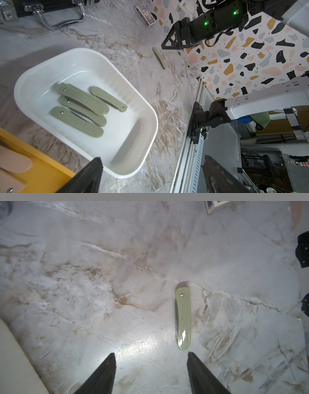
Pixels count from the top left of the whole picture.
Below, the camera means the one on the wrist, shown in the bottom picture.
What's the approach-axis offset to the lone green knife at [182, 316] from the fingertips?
0.078 m
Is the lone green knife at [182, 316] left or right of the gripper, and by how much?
Right 0.046 m
